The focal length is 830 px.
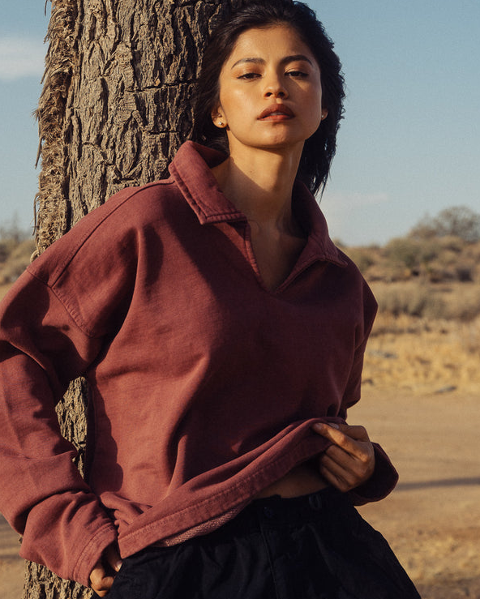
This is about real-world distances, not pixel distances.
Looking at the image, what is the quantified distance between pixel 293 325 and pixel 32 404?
58 cm

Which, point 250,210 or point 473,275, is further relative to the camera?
point 473,275

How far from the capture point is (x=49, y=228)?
240cm

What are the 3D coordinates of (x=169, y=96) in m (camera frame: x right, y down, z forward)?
(-0.19, -0.56, 2.25)

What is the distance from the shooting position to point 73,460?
1.78 metres

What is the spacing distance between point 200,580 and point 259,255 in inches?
28.3

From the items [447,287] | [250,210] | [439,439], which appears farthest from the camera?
[447,287]

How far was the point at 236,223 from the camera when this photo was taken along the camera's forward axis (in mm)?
1814

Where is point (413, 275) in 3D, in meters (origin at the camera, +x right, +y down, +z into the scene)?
(5.31, -0.73, 25.56)

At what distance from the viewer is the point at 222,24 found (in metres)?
2.07

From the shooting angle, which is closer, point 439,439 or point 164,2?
point 164,2

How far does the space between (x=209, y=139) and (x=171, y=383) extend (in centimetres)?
76

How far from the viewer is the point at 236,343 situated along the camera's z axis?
168 centimetres

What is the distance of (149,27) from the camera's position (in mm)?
2234

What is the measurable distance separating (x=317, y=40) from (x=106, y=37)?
61cm

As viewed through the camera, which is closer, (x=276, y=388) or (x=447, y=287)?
(x=276, y=388)

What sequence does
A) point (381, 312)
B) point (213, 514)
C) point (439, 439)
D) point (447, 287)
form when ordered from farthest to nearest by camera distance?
point (447, 287) → point (381, 312) → point (439, 439) → point (213, 514)

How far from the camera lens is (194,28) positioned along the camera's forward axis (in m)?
2.25

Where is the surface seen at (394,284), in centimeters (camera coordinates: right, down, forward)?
(421, -43, 2269)

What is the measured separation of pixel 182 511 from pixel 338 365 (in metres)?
0.52

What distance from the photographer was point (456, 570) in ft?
14.4

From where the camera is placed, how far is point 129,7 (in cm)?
224

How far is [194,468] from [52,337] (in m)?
0.42
